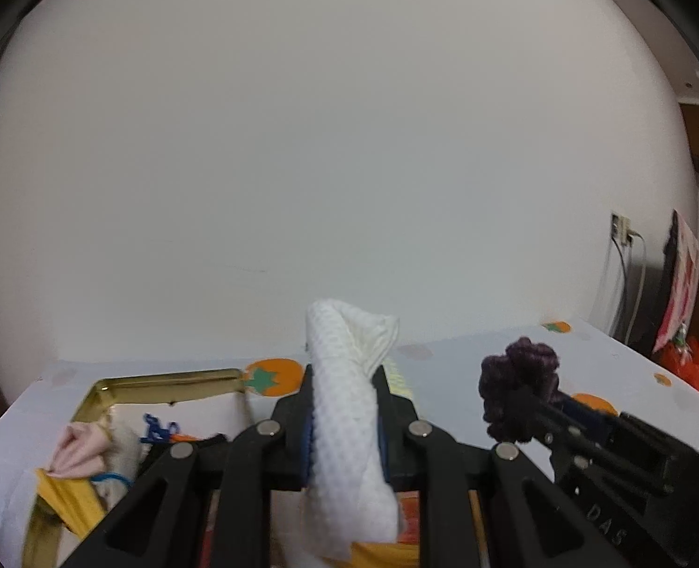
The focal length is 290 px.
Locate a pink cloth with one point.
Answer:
(79, 450)

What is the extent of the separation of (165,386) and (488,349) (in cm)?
49.7

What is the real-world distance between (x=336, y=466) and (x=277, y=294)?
351mm

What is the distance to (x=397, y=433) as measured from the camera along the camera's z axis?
7.7cm

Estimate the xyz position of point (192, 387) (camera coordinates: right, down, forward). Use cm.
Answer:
(-18.7, 12.0, 28.7)

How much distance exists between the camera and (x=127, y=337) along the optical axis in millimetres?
362

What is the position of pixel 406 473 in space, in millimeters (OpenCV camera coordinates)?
(16, 52, 65)

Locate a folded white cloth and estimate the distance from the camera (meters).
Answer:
(348, 432), 0.078 meters

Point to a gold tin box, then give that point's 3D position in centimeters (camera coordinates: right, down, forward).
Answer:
(165,382), at (-21.8, 11.4, 27.5)

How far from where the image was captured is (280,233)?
1.249 ft

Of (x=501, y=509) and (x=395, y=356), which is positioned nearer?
(x=501, y=509)

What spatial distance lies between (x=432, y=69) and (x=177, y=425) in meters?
0.60

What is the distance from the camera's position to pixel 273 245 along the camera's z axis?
383 millimetres

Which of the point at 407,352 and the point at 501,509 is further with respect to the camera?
the point at 407,352

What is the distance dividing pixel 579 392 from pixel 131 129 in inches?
29.97

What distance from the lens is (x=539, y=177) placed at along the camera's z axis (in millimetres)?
449

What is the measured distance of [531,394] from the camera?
0.12m

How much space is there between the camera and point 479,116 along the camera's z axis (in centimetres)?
39.0

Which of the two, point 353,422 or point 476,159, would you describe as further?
point 476,159

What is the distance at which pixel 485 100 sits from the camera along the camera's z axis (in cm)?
38.3
